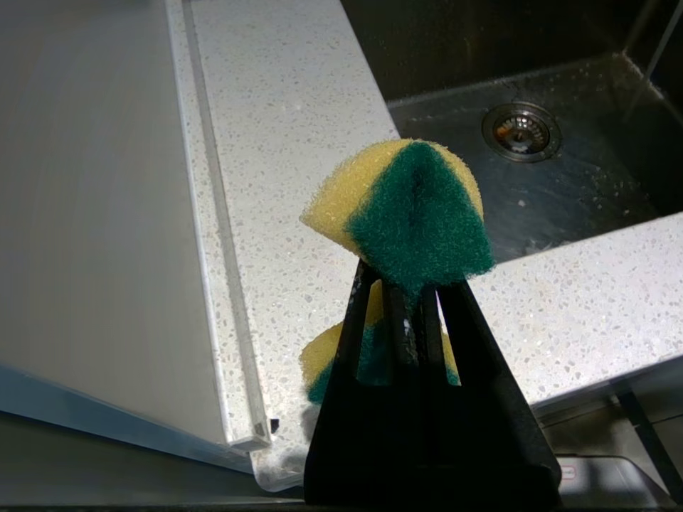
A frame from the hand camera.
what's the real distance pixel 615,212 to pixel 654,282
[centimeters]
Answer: Approximately 31.3 centimetres
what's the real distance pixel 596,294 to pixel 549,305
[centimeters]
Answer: Approximately 3.4 centimetres
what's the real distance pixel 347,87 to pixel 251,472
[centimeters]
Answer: Approximately 32.7 centimetres
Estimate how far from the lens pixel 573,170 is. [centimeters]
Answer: Approximately 62.5 centimetres
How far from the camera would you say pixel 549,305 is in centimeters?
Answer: Approximately 31.1 centimetres
